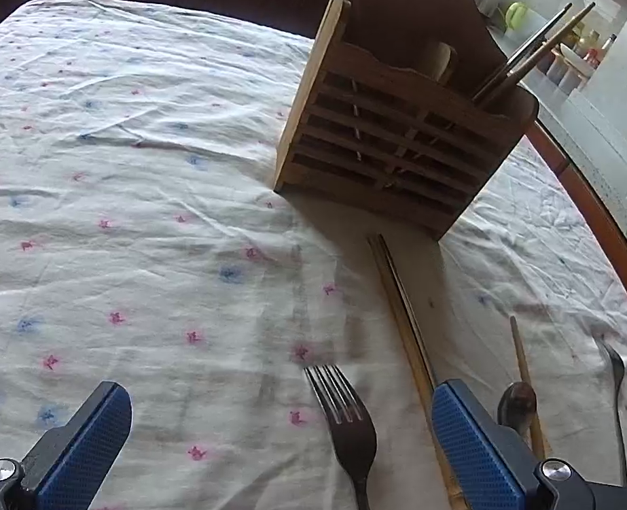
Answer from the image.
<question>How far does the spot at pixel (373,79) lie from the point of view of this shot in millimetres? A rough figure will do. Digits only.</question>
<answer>229</answer>
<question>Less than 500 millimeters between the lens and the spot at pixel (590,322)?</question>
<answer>Yes.</answer>
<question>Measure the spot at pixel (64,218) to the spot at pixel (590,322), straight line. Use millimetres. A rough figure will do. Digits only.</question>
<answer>448</answer>
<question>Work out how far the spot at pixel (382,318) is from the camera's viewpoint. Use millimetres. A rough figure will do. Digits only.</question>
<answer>249</answer>
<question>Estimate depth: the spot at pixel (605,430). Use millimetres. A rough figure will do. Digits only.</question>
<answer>262</answer>
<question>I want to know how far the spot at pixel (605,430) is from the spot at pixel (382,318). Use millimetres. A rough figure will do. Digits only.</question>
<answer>228</answer>
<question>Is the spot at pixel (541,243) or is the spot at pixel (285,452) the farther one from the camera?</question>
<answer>spot at pixel (541,243)</answer>
